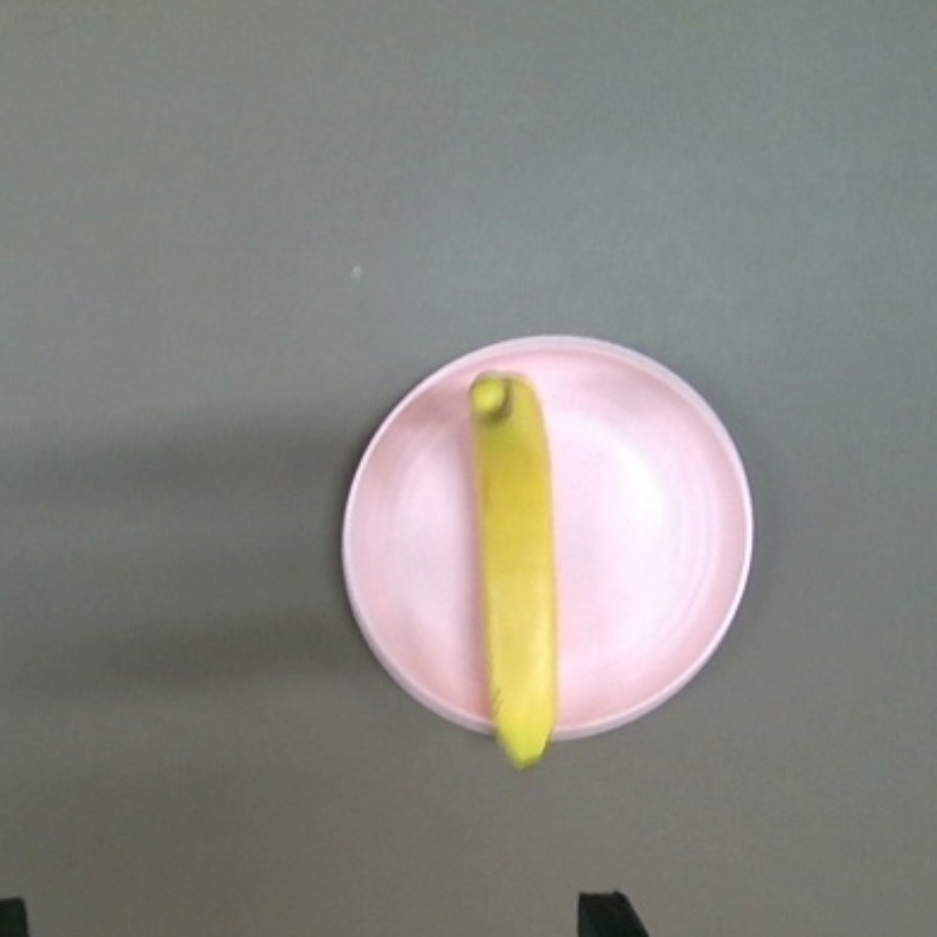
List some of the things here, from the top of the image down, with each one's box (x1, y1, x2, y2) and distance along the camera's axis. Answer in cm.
1. pink plate: [344, 336, 752, 738]; 45.4 cm
2. yellow banana: [468, 372, 557, 769]; 39.9 cm

